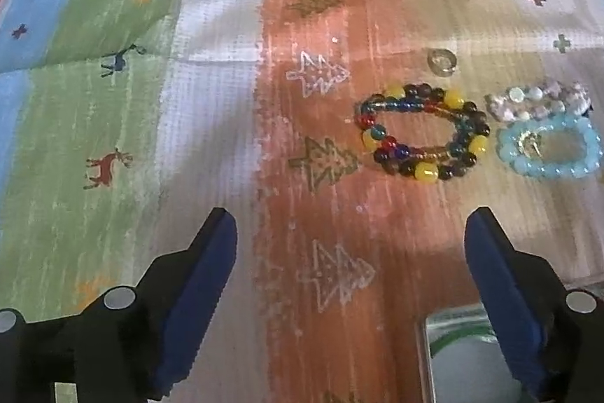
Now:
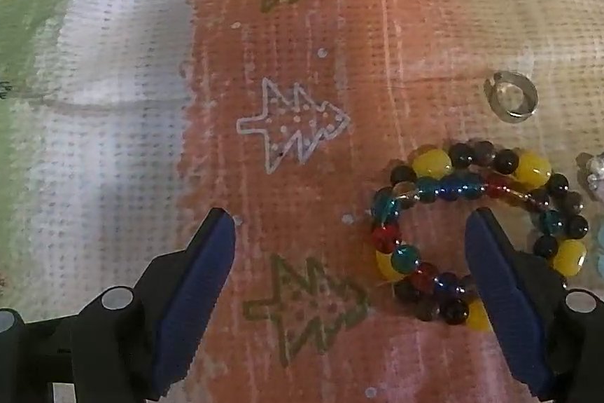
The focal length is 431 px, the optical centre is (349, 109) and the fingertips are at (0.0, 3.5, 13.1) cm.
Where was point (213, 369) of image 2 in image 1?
[269, 192]
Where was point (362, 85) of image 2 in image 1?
[357, 57]
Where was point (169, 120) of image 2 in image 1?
[248, 71]
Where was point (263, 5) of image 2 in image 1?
[301, 14]
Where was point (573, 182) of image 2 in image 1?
[480, 107]
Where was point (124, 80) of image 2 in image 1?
[221, 49]
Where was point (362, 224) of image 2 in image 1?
[355, 123]
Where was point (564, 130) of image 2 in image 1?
[477, 81]
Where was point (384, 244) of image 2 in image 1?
[367, 131]
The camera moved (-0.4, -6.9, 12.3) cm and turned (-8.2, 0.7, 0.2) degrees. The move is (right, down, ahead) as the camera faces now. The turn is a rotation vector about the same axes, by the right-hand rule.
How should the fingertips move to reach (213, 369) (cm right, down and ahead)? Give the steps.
In image 1: (269, 192)
Lens distortion: too large to triangulate
Depth by eye ≈ 11.3 cm
Right of the camera ≈ -4.3 cm
Down from the camera ≈ 8.2 cm
From the fingertips = (right, down, depth) - fingertips = (-4.3, 8.2, 11.3) - (0.0, 3.5, 13.1) = (-4.3, 4.7, -1.8) cm
If I closed now, would that point be between the fingertips? no
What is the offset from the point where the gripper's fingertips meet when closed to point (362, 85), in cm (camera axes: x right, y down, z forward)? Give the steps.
In image 1: (357, 57)
Lens distortion: small
Without the rotation = (357, 57) rotated by (8.2, -0.7, -0.2) degrees = (352, -7)
Disparity in y = -7 - 85 = -92 px
Pixels from centre = -7 - 109 = -116 px
Depth = (focal length * move down - pixels from centre * move ahead) / disparity = (431 * (-6.9) - (-116) * 12.3) / (-92) = (-2973.9 - (-1426.8)) / (-92) = -1547.1 / (-92) = 16.8 cm
Right of the camera = (x - centre x) * depth / focal length = (362 - 349) * 16.8 / 431 = 0.5 cm
Down from the camera = (y - centre y) * depth / focal length = (85 - 109) * 16.8 / 431 = -0.9 cm
From the fingertips = (right, down, depth) - fingertips = (0.5, -0.9, 16.8) - (0.0, 3.5, 13.1) = (0.5, -4.4, 3.7) cm
If I closed now, would that point be between the fingertips? no
